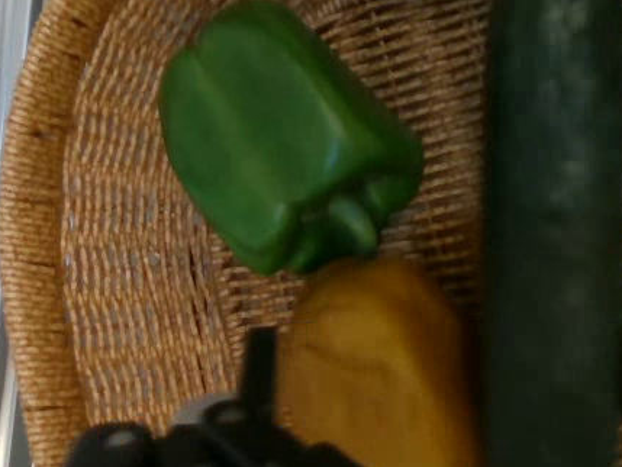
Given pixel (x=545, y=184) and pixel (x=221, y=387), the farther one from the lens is pixel (x=221, y=387).
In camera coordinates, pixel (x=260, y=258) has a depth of 28.0cm.
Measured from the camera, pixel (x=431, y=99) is 30.8cm away.
